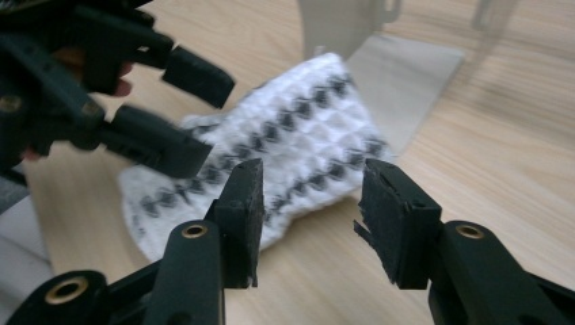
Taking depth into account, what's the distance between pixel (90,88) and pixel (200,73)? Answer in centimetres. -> 6.1 cm
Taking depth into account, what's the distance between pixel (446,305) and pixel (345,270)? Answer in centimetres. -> 9.4 cm
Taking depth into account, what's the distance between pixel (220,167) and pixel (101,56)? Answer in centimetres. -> 8.7 cm
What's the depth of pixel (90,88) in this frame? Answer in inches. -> 6.5 in
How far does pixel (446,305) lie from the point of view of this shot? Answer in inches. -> 2.4 in
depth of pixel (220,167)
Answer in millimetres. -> 178 mm
